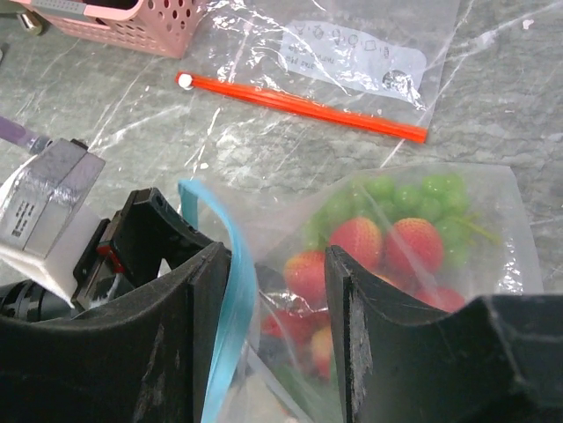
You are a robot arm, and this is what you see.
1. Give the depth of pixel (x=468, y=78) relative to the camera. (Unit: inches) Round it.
Estimated at 12 inches.
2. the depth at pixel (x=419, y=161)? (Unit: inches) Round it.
Maybe 11 inches.
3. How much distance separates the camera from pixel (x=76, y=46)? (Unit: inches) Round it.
Depth: 17 inches.
